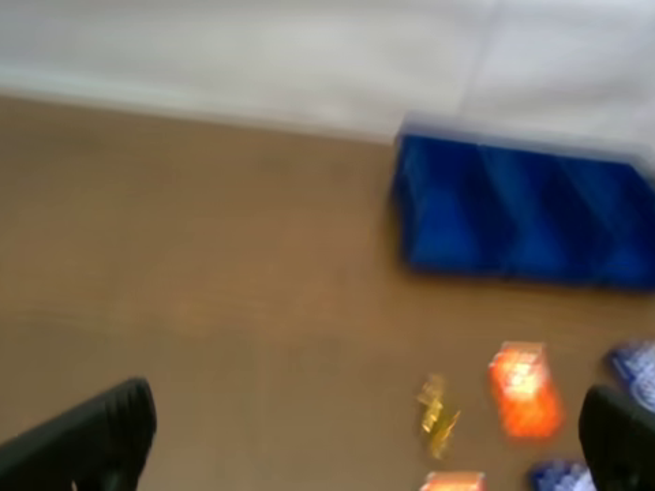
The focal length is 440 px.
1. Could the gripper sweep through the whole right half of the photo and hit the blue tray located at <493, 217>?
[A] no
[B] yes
B
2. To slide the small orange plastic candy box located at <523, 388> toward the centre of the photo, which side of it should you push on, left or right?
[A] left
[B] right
B
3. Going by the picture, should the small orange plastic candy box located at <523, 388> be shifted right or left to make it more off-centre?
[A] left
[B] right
B
